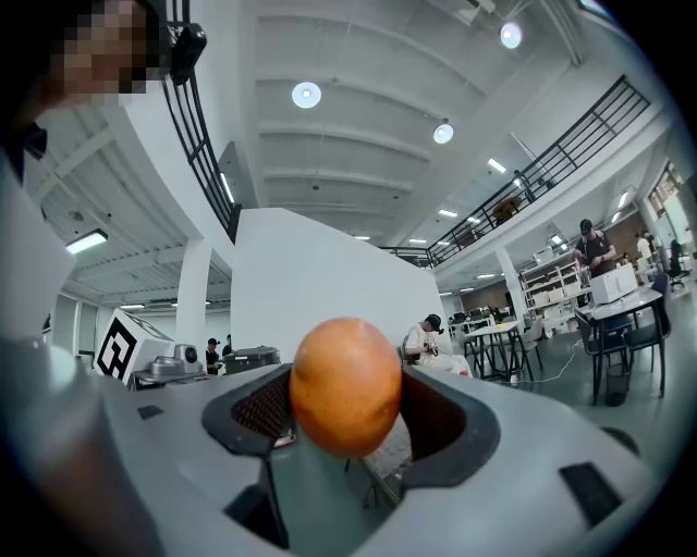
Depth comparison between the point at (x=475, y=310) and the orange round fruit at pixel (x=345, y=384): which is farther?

The point at (x=475, y=310).

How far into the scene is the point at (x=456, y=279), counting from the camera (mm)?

About 5499 millimeters.

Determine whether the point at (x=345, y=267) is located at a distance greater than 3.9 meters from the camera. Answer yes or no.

No.

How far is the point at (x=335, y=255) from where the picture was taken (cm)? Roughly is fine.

About 269 centimeters.

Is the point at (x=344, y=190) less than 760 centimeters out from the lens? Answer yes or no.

Yes.

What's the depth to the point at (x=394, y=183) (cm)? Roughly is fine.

About 521 centimeters.

